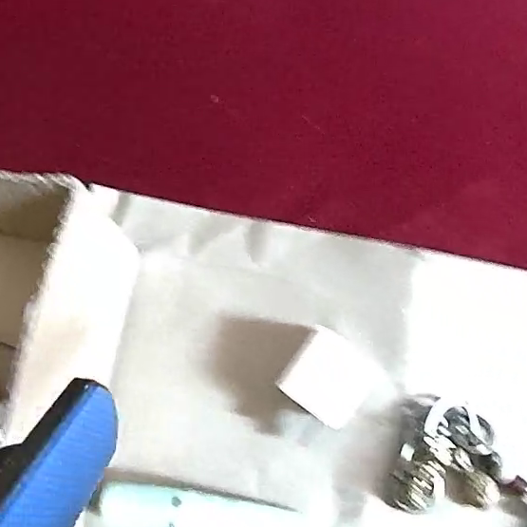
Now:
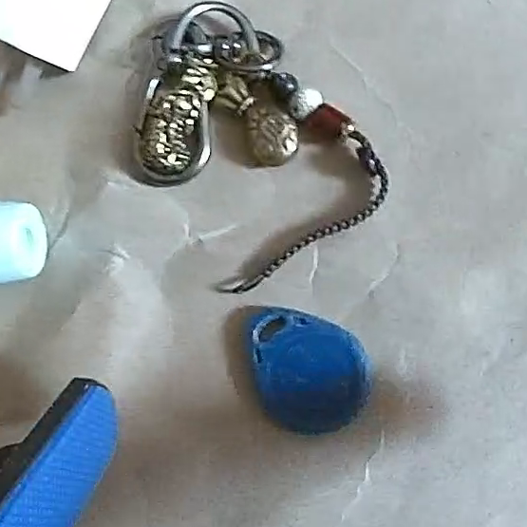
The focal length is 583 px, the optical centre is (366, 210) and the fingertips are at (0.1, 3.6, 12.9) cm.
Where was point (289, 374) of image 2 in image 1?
out of view
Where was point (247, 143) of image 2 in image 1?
[462, 491]
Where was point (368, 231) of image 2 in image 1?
out of view
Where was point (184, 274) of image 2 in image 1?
out of view
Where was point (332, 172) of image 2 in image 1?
[512, 512]
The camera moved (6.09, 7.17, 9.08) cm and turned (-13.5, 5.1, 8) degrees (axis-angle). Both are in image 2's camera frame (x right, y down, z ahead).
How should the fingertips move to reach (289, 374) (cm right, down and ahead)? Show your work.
In image 1: out of view, so can't triangulate
Estimated depth ≈ 12.8 cm
Right of the camera = (x − centre x) × depth ÷ focal length = (289 − 366) × 12.8 ÷ 583 = -1.7 cm
Down from the camera = (y − centre y) × depth ÷ focal length = (374 − 210) × 12.8 ÷ 583 = 3.6 cm
Offset = (right, down, depth) − fingertips = (-1.7, 3.6, 12.8) − (0.1, 3.6, 12.9) = (-1.8, 0.0, -0.1) cm
Would closing now pinch that exact spot? yes
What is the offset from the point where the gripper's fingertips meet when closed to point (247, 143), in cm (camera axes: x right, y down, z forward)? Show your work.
In image 1: (462, 491)
Lens distortion: too large to triangulate
Estimated depth ≈ 14.4 cm
Right of the camera = (x − centre x) × depth ÷ focal length = (247 − 366) × 14.4 ÷ 583 = -2.9 cm
Down from the camera = (y − centre y) × depth ÷ focal length = (143 − 210) × 14.4 ÷ 583 = -1.7 cm
Offset = (right, down, depth) − fingertips = (-2.9, -1.7, 14.4) − (0.1, 3.6, 12.9) = (-3.0, -5.3, 1.5) cm
Would closing now pinch that exact spot? no
